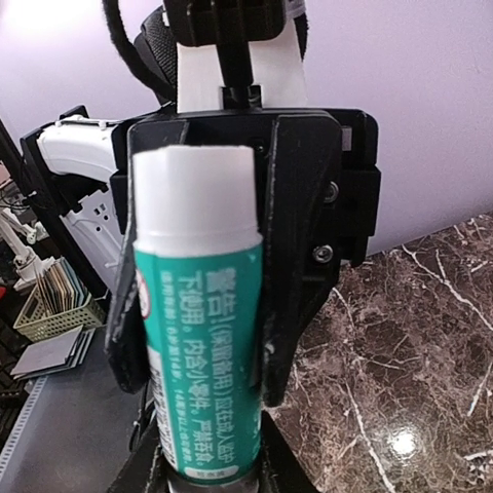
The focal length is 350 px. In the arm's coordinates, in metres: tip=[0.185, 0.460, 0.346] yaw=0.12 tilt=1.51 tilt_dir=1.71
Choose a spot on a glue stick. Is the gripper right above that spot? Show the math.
Glue stick: pixel (197, 243)
Spot straight below the gripper: (211, 425)
Offset right in the image ≈ 0.022 m, after correcting for the viewing angle (in raw pixels, the point is left of the landing spot)
Offset up in the image ≈ -0.009 m, after correcting for the viewing angle (in raw pixels, the point is above the landing spot)
Image right, in the arm's axes = (cos(yaw), sin(yaw)) = (cos(0.12), sin(0.12)) = (0.993, 0.120)
Image up, in the arm's axes = (-sin(yaw), cos(yaw)) = (-0.120, 0.993)
Move = offset right × image right + offset up × image up = 0.022 × (0.993, 0.120) + (-0.009) × (-0.120, 0.993) = (0.023, -0.006) m
Goal = tip + move = (0.185, 0.460) + (0.023, -0.006) = (0.208, 0.454) m
Length of the move = √(0.023² + (-0.006)²) = 0.024 m
Lined up (within 0.02 m)? 0.024 ≥ 0.02, so no
